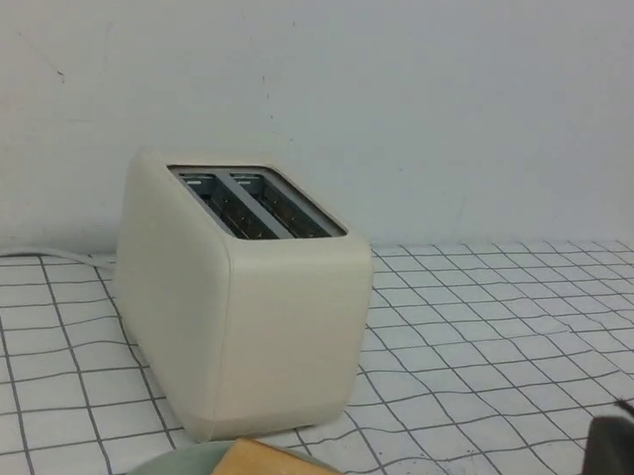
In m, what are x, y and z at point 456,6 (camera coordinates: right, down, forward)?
(0.157, -0.260, 0.892)

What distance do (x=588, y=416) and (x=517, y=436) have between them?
0.10 meters

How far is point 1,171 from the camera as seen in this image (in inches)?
30.13

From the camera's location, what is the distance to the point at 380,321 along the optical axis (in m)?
0.83

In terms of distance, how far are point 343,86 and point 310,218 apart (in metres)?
0.35

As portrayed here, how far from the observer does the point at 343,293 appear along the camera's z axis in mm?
539

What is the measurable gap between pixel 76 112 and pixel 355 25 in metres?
0.30

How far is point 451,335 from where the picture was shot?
0.83 meters

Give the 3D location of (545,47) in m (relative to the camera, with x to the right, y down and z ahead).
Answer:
(0.281, -0.233, 0.968)

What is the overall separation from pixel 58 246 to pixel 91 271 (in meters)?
0.06

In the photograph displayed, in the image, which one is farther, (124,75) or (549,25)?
(549,25)

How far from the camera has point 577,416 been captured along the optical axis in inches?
28.34

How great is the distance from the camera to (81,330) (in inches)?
26.72

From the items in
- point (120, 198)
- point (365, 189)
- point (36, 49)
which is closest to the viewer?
point (36, 49)

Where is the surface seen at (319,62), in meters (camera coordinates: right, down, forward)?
(0.003, -0.188, 0.855)

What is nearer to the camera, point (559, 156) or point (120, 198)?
point (120, 198)

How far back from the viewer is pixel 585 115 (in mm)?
1044

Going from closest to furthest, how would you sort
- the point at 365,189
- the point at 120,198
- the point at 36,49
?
the point at 36,49 → the point at 120,198 → the point at 365,189

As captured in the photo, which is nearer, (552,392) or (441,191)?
(552,392)

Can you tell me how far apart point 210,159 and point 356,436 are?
0.26m

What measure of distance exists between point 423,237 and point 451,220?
0.146 ft

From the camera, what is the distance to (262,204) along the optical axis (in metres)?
0.64

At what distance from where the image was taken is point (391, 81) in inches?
35.50
